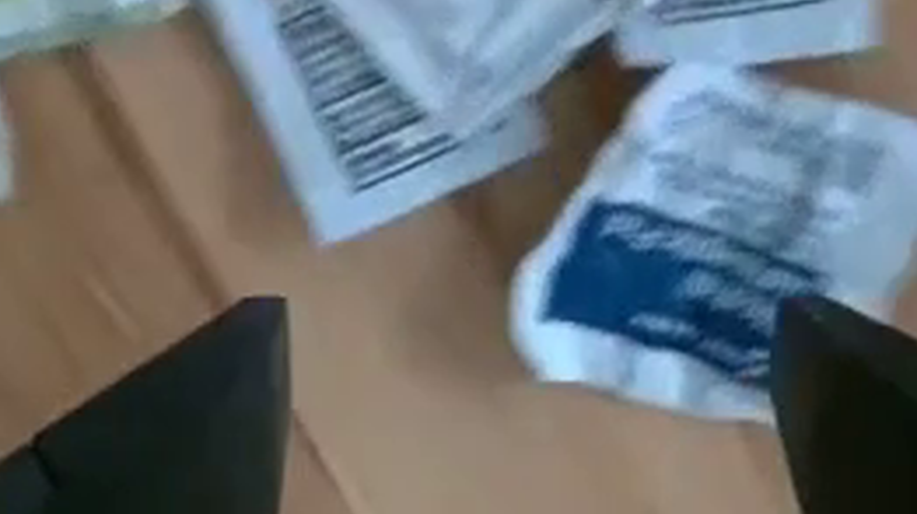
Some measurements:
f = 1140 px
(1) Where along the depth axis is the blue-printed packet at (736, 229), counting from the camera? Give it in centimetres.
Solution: 15.0
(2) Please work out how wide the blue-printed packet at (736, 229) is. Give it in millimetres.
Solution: 47
